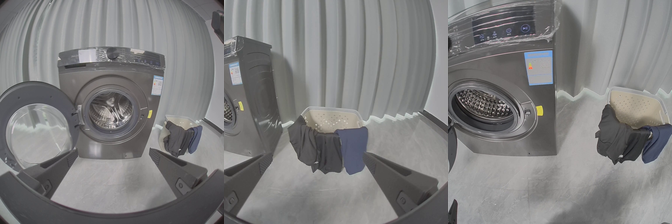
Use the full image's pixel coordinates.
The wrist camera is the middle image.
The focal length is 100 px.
(1) From the camera's point of view, is the spot at pixel [281, 112] more than 70 centimeters away? (yes/no)
Solution: yes
(2) Need the farther of the spot at pixel [283, 62] and the spot at pixel [291, 172] from the camera.
Solution: the spot at pixel [283, 62]
(3) Estimate how far the basket at pixel [332, 115] lies from the spot at pixel [304, 108] in the physical scene. [centimetres]
Solution: 48.4 centimeters
(4) So how far is the spot at pixel [281, 112] from the spot at pixel [241, 99]? [centimetres]
Solution: 66.6 centimeters
